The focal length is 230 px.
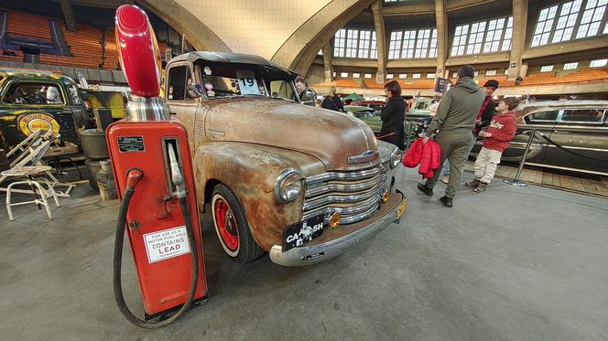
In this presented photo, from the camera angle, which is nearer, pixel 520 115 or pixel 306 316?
pixel 306 316

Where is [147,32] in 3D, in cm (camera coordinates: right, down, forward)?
(-76, -67, 112)

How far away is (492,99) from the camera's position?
4.35 meters

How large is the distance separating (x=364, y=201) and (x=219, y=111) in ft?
5.46

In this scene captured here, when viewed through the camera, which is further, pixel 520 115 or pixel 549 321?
pixel 520 115

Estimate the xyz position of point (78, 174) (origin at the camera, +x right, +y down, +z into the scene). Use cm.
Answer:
(-461, 7, 468)

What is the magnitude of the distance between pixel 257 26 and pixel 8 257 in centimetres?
1420

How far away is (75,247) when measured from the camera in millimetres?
2297

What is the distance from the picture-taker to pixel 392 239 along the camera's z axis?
8.63ft

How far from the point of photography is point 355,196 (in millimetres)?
1861

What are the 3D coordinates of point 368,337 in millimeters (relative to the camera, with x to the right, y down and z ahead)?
(422, 1096, 1498)

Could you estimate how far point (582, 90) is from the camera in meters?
17.0

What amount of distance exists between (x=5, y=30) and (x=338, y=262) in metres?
28.6

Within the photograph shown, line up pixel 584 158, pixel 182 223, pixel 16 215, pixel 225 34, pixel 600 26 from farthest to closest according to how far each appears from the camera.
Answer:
pixel 600 26, pixel 225 34, pixel 584 158, pixel 16 215, pixel 182 223

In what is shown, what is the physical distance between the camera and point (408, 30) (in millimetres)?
25484

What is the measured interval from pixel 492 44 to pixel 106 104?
1206 inches

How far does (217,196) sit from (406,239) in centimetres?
212

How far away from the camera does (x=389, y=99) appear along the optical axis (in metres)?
3.91

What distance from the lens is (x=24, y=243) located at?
233cm

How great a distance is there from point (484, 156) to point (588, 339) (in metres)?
3.48

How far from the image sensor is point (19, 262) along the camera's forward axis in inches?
80.9

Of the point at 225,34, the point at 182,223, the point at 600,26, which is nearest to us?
the point at 182,223
